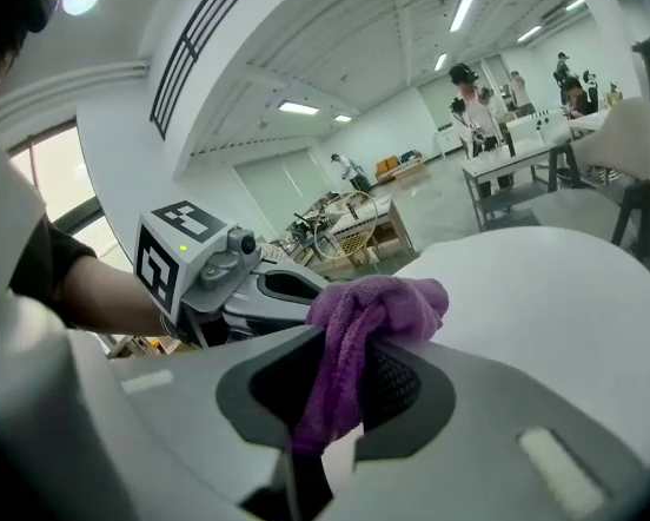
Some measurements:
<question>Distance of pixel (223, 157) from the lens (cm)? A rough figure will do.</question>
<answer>287 cm</answer>
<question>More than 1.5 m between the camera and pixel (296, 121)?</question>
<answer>Yes</answer>
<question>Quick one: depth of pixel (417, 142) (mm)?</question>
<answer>4092 mm</answer>
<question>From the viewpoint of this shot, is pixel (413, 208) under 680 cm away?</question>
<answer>Yes</answer>
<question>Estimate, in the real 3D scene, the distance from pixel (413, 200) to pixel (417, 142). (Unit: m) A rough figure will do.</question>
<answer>2.76 m</answer>
